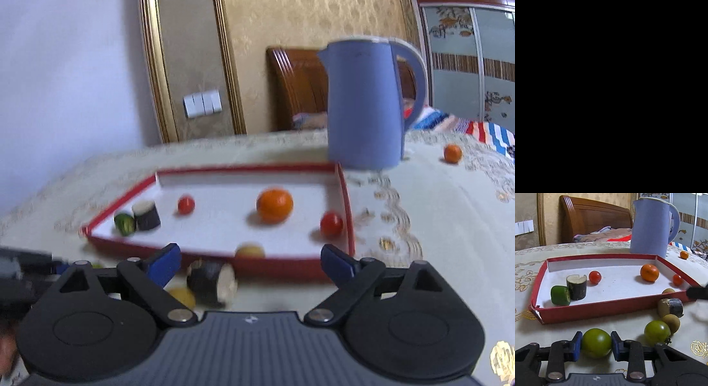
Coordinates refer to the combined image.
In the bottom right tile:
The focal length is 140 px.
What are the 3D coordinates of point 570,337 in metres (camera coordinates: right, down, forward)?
(-0.051, 0.061, 0.164)

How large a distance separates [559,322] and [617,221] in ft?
6.86

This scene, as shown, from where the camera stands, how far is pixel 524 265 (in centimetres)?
36.5

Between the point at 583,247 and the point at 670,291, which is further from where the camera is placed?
the point at 583,247

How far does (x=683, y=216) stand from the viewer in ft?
9.37

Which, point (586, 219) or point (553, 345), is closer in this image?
point (553, 345)

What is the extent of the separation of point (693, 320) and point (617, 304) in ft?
0.48

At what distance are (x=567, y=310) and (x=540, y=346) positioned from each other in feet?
0.19

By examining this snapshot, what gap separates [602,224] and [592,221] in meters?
0.23

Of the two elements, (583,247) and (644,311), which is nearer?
(644,311)

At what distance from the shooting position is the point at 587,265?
350 mm

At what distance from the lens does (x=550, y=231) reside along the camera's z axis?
3.472 ft

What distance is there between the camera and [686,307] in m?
0.25

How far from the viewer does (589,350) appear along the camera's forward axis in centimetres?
12.3

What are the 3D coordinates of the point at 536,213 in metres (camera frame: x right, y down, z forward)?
(-0.543, -0.592, 0.827)

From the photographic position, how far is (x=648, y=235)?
0.47 meters

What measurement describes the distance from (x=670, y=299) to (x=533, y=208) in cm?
107.8

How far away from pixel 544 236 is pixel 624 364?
1123 mm

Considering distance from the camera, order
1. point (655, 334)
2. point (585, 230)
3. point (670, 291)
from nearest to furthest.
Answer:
point (655, 334) < point (670, 291) < point (585, 230)

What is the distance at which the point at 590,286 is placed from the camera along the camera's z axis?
0.909 feet

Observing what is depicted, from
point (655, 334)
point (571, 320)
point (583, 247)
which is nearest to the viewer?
point (655, 334)

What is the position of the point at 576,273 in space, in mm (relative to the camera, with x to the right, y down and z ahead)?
(-81, -39, 321)

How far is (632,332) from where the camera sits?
7.20 inches
